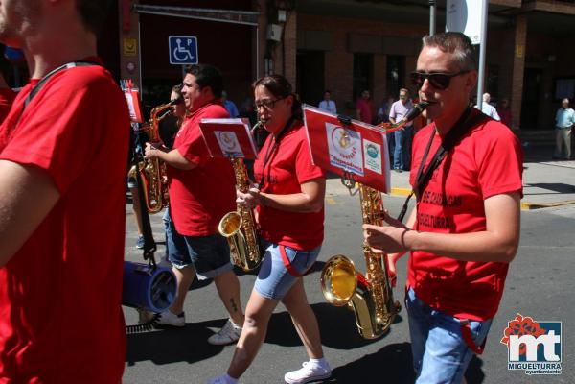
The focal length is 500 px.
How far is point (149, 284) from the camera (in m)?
1.634
